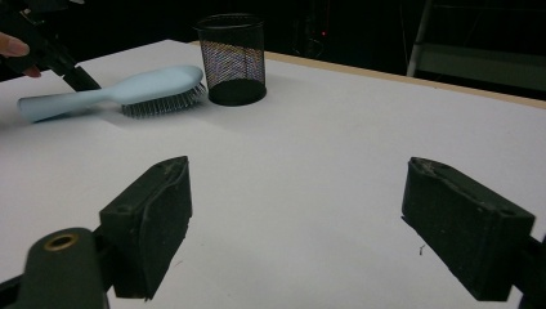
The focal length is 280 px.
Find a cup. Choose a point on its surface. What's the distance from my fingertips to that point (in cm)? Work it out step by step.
Where the fingertips would meet: at (294, 170), depth ≈ 11.2 cm
Cup: at (229, 32), depth ≈ 31.5 cm
Forward = object depth - fingertip depth = 31.5 - 11.2 = 20.3 cm
Right of the fingertips ≈ -5.7 cm
Down from the fingertips ≈ -14.3 cm
Distance = sqrt(forward^2 + right^2 + down^2) = sqrt(20.3^2 + (-5.7)^2 + (-14.3)^2) = 25.5 cm
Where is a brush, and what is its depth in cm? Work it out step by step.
Pixel: (160, 92)
Edge pixels: (27, 118), (200, 83)
Size in the image = sqrt((200 - 27)^2 + (118 - 83)^2) = 177 px
Actual size ≈ 21.9 cm
Distance from the camera = focal length * actual size / size in the image = 280 * 21.9 / 177 = 34.6 cm
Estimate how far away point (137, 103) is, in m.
0.362
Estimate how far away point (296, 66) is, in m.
0.486
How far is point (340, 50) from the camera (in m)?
1.877
